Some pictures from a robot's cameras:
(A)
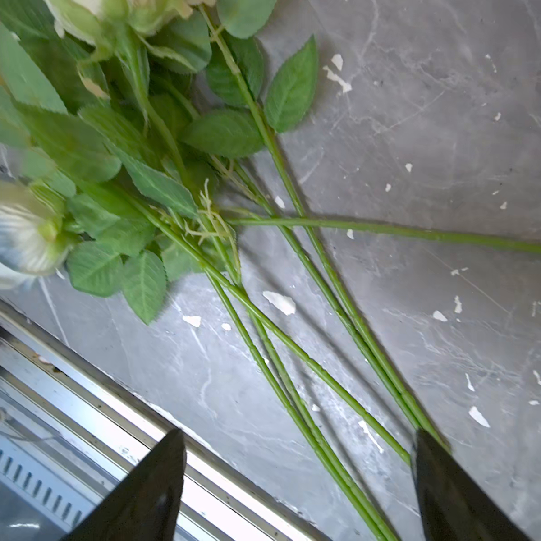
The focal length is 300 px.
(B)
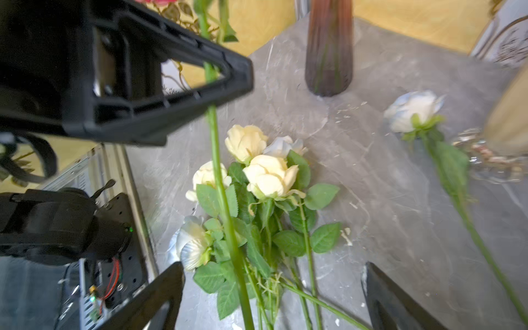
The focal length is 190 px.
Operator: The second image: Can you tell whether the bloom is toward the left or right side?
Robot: Right
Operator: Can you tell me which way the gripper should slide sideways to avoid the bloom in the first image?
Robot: Right
